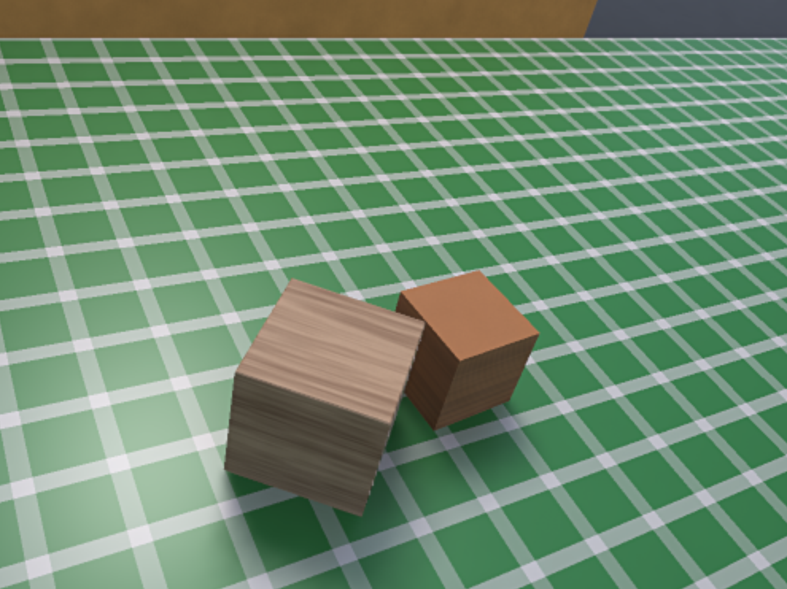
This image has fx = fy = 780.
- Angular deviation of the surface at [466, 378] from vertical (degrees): 0 degrees
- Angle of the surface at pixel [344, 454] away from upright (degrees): 0 degrees
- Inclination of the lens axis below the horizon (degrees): 40 degrees
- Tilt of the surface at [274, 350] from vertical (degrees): 90 degrees
